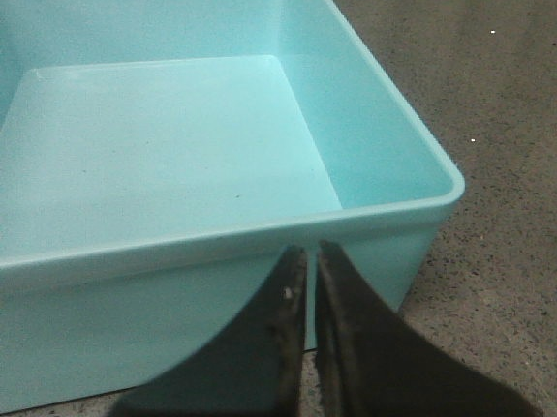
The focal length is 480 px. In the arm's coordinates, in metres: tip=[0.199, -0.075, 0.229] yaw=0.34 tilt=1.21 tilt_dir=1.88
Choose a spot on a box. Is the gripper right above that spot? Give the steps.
Box: at (201, 121)
Where the gripper would land: below the image
Offset right in the image ≈ -0.069 m
Offset up in the image ≈ 0.232 m
Image right, in the arm's axes = (cos(yaw), sin(yaw)) = (cos(0.34), sin(0.34)) = (0.943, 0.333)
Image up, in the arm's axes = (-sin(yaw), cos(yaw)) = (-0.333, 0.943)
Move = offset right × image right + offset up × image up = -0.069 × (0.943, 0.333) + 0.232 × (-0.333, 0.943) = (-0.142, 0.196) m
Goal = tip + move = (0.199, -0.075) + (-0.142, 0.196) = (0.057, 0.121) m
Length of the move = √((-0.142)² + 0.196²) = 0.242 m
Lined up (within 0.02 m)? 0.242 ≥ 0.02, so no
